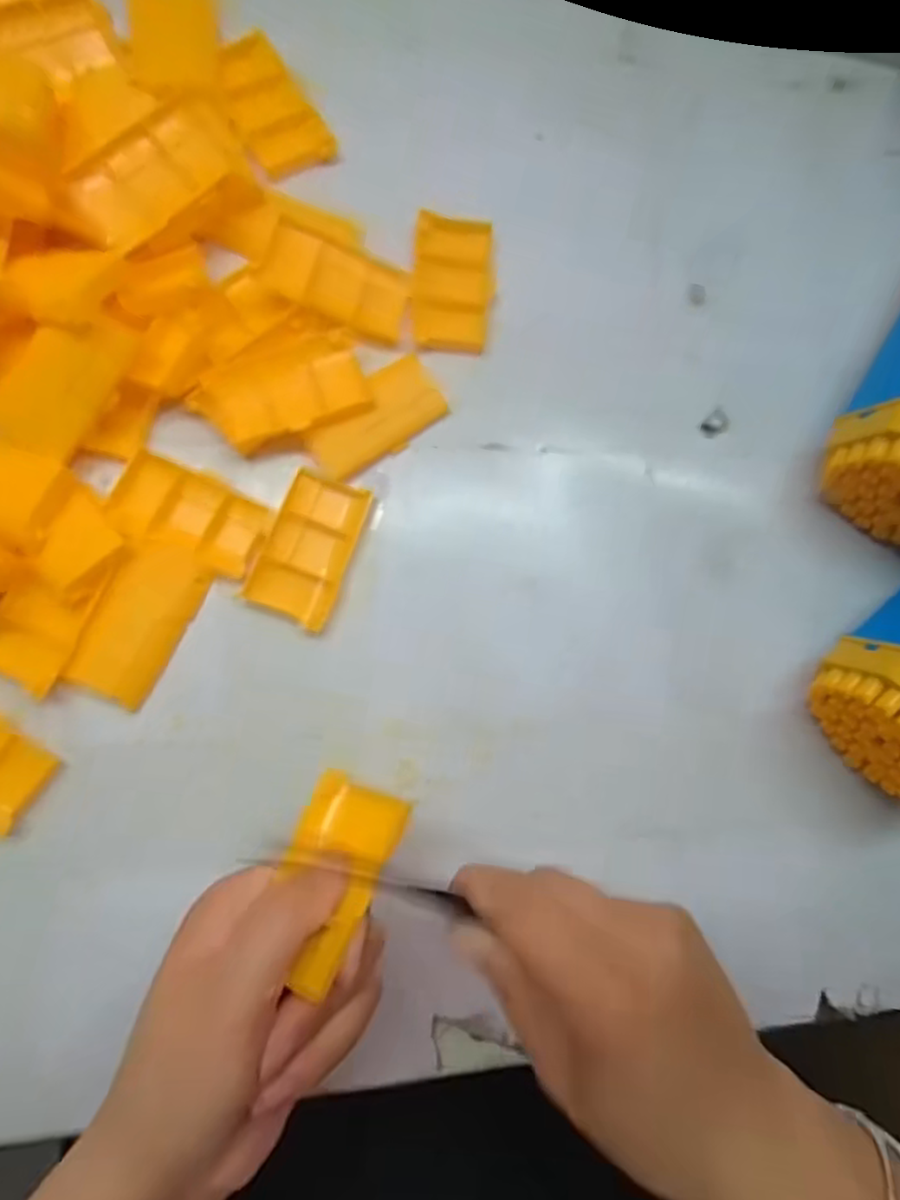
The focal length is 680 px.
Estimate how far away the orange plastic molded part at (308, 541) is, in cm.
29.9
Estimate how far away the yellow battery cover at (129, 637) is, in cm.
28.6
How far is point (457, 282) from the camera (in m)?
0.320
